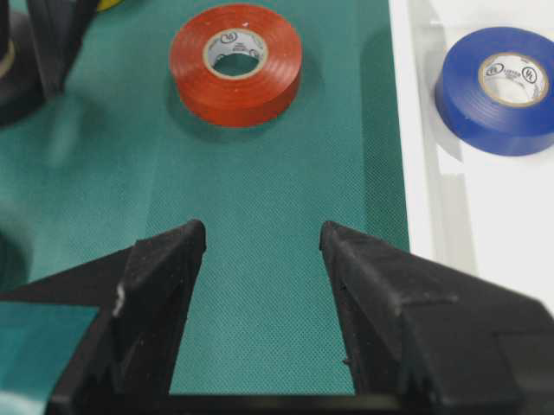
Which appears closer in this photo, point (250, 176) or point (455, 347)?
point (455, 347)

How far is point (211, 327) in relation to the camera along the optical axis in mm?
270

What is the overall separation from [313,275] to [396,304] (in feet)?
0.603

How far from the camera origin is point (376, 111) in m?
0.319

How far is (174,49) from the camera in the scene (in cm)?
31.4

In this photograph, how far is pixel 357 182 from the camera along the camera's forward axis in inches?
11.84

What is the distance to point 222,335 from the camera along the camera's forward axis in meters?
0.268

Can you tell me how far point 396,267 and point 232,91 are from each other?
214 mm

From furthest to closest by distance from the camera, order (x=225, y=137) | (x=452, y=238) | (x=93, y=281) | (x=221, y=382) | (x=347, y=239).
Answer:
(x=225, y=137) → (x=452, y=238) → (x=221, y=382) → (x=347, y=239) → (x=93, y=281)

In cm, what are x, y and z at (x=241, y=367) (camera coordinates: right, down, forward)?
(-1.5, 7.0, 26.1)

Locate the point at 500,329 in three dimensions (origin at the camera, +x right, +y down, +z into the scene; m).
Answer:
(0.033, 0.017, 0.081)

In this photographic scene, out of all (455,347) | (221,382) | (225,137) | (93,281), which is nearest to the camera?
(455,347)

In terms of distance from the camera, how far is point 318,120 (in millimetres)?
318

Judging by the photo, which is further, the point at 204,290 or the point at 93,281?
the point at 204,290

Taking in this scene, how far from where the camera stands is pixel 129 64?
337 millimetres

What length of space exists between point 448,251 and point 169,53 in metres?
0.199

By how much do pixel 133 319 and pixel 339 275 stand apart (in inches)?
2.25

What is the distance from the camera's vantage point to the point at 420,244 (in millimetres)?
242

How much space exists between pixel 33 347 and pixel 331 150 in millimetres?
246

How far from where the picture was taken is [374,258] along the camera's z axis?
0.380 feet

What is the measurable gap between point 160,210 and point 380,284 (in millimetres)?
208

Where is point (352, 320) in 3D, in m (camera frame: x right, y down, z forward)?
(0.018, 0.024, 0.130)
